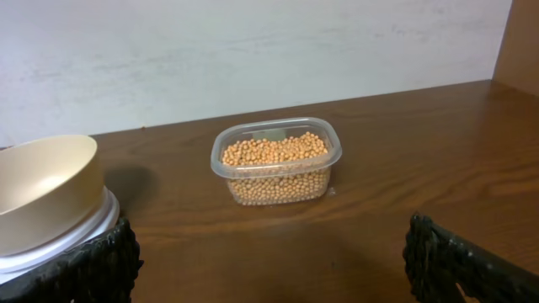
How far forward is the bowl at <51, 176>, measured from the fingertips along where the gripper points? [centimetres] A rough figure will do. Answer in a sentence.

The approach depth from the fingertips to the bowl at <51, 176> is about 25 cm.

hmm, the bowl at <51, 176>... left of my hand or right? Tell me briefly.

Measured against the claw, the bowl at <51, 176> lies left.

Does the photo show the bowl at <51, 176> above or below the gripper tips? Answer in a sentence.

In the photo, the bowl at <51, 176> is above the gripper tips.

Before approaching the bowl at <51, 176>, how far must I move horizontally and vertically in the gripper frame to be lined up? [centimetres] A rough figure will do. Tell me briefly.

It's 30 cm left and 12 cm down.

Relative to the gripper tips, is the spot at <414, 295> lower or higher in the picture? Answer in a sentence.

In the picture, the spot at <414, 295> appears lower than the gripper tips.

